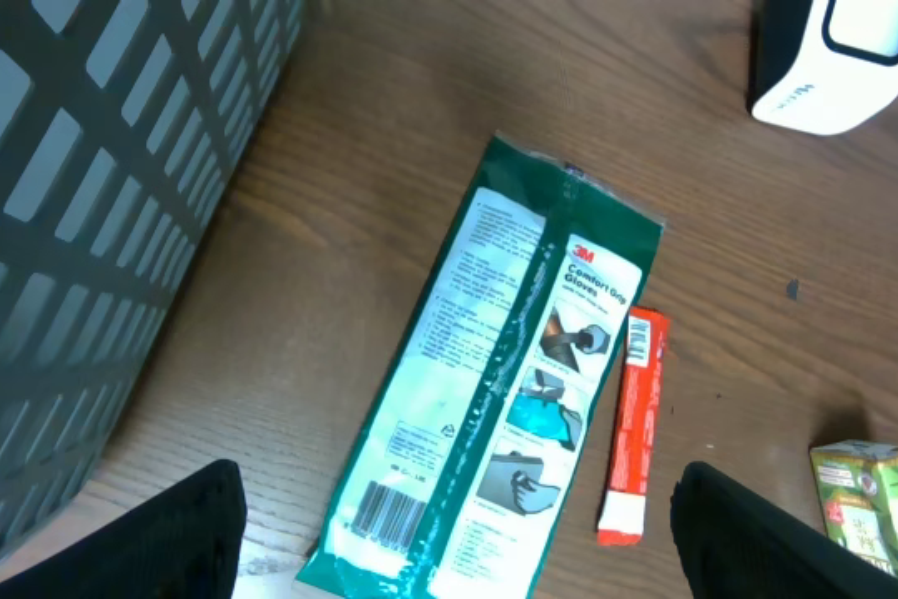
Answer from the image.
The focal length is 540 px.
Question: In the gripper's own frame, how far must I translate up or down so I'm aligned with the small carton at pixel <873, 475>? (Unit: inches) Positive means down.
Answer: 7.1

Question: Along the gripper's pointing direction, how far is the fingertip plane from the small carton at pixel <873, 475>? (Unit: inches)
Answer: 7.4

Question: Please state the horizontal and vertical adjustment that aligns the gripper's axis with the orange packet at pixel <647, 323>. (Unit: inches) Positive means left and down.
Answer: [-5.3, 4.2]

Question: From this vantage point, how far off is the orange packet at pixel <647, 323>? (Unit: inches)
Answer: 14.7

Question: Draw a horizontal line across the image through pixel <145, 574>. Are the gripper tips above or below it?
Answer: above

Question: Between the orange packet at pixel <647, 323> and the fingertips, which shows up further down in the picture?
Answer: the fingertips

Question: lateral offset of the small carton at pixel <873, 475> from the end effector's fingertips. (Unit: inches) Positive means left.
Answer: -10.6

